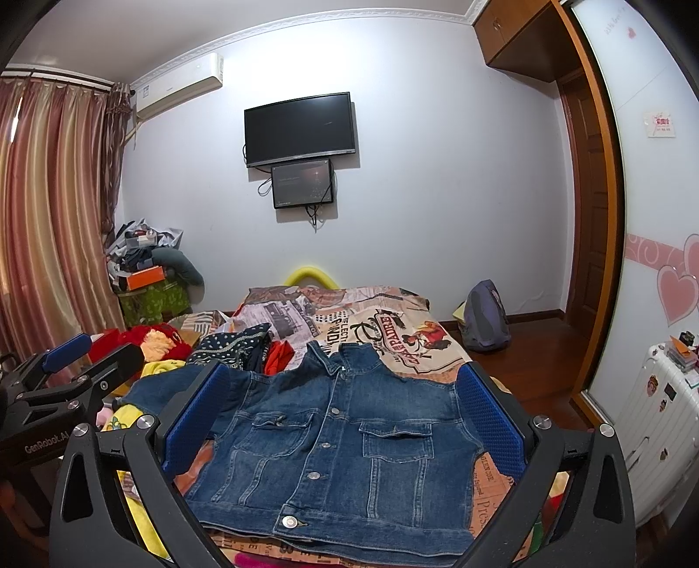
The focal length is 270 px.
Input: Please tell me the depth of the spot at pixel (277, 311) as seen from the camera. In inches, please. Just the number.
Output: 38.3
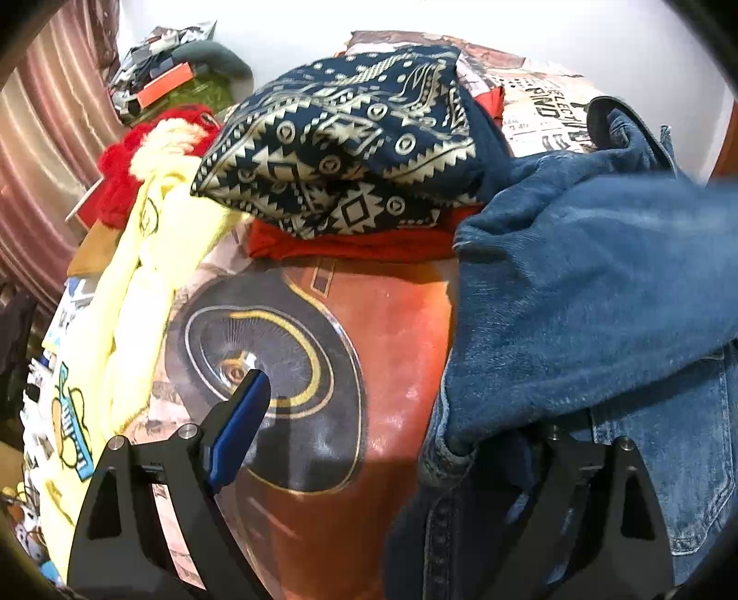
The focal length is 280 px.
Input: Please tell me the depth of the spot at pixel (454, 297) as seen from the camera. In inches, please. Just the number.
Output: 7.2
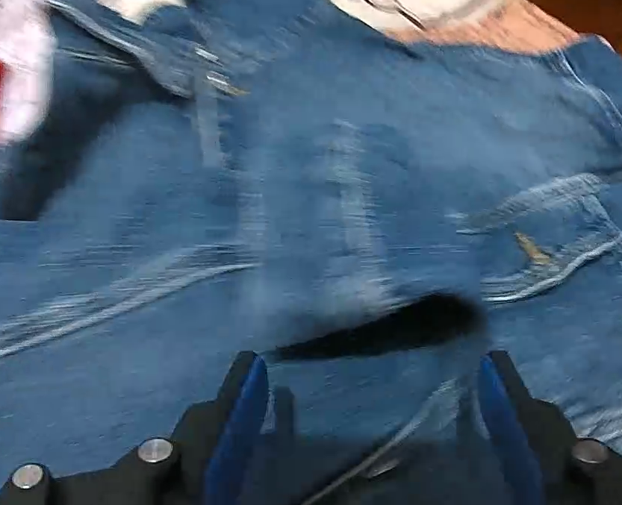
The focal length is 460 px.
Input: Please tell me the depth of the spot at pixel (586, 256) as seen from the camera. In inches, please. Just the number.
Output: 7.9
